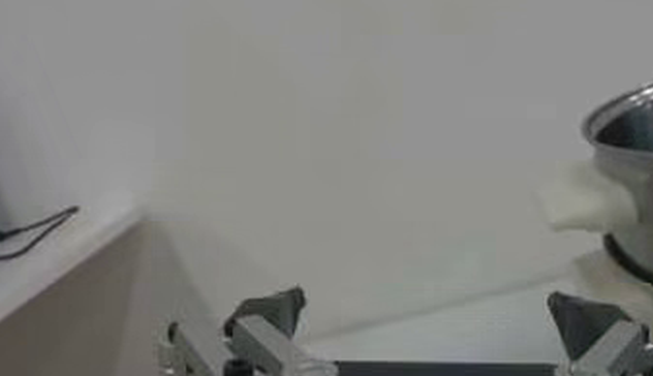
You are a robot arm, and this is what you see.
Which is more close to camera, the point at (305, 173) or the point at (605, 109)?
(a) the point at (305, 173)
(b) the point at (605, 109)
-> (b) the point at (605, 109)
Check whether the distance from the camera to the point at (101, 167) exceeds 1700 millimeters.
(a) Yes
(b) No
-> (b) No
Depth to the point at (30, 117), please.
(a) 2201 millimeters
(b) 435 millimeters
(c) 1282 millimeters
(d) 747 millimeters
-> (d) 747 millimeters
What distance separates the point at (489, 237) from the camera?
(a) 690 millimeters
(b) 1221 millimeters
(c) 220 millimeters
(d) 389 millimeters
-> (a) 690 millimeters
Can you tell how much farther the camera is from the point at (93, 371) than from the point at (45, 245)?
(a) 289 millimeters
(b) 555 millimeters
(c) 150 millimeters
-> (c) 150 millimeters
